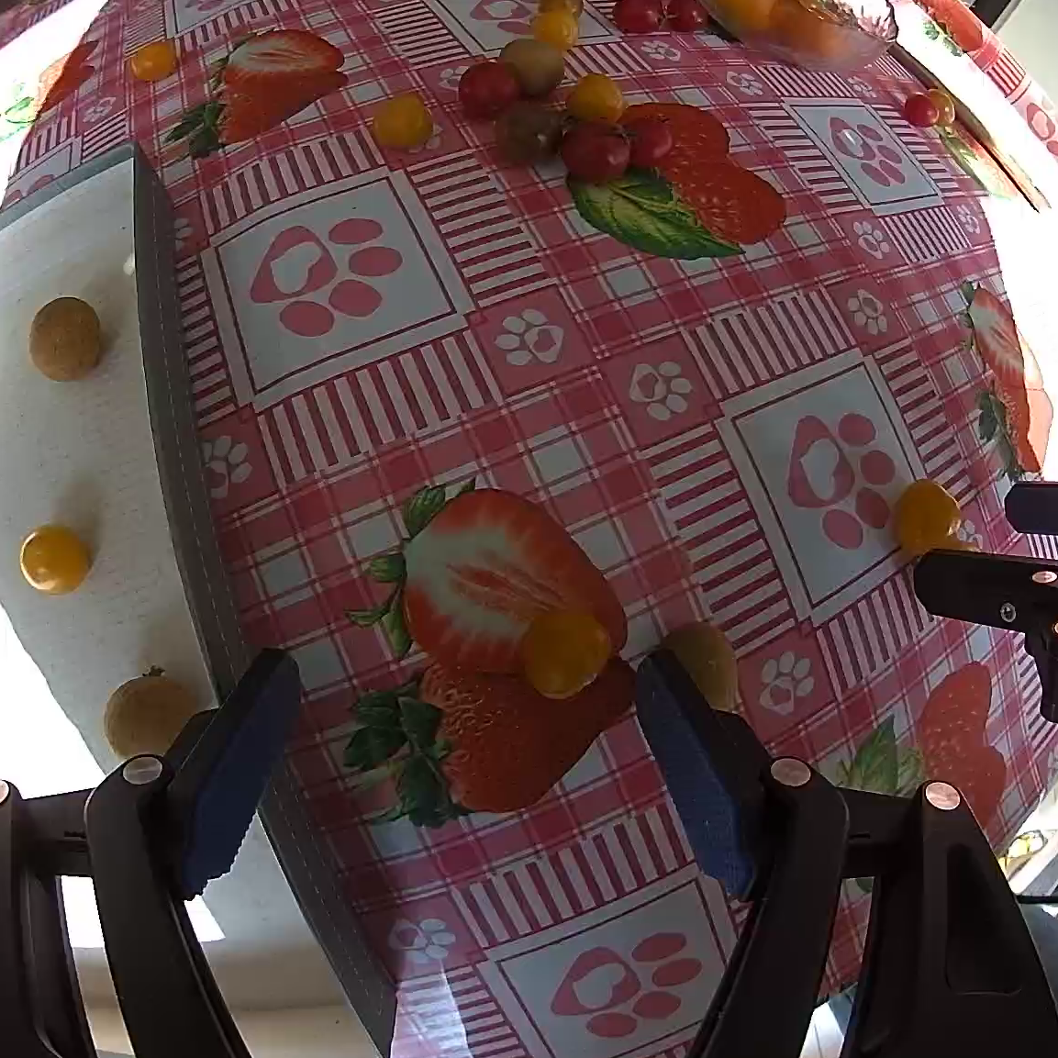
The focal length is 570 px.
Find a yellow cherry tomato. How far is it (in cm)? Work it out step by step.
Location: (564, 644)
Edge pixels: (529, 683), (594, 618)
Span in pixels = √((594 - 529)² + (683 - 618)²) = 92 px
Physical span ≈ 2.2 cm
Distance = focal length × physical span / span in pixels = 570 × 2.2 / 92 = 13.6 cm
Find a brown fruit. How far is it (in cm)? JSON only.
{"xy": [65, 342], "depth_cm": 13.7}
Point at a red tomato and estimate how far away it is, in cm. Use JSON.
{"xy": [488, 85], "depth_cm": 15.9}
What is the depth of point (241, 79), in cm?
18.1
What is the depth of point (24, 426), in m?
0.15
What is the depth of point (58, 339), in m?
0.14
